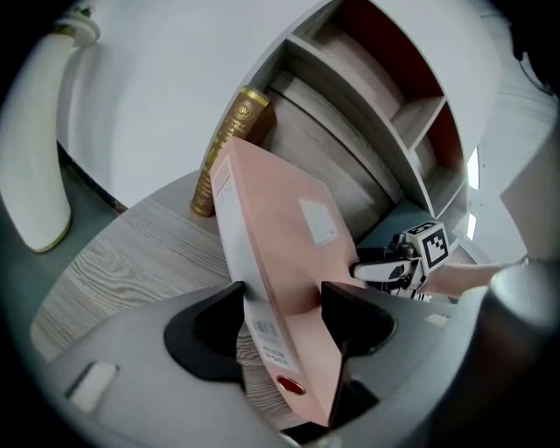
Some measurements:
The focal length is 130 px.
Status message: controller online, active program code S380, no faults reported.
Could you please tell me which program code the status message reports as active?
The active program code is S380.
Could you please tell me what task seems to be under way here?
It looks as though a pink binder-like item is being placed on or taken from a wooden shelf.
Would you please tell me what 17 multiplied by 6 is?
17 multiplied by 6 is 102.
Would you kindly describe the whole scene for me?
This is a wide-angle view of a wood-grain shelving unit with curved-looking edges and reddish-brown panels inside some compartments. A pink binder-like object with a pale spine is in the foreground, and a brown book with gold decoration stands behind it. A white wall, a pale curved object on the left and a device bearing a black-and-white square marker are also visible.
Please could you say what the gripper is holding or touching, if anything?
The gripper's black fingers appear to be holding a pink, binder-like object with a pale spine.
Tell me how much more distant point (x=204, y=135) is than the gold-spined book at (x=240, y=117). Use meters. Format: JSON
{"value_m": 0.138}
Which of point (x=214, y=214) or point (x=391, y=173) is the shorter distance from the camera? Format: JSON
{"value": "point (x=214, y=214)"}
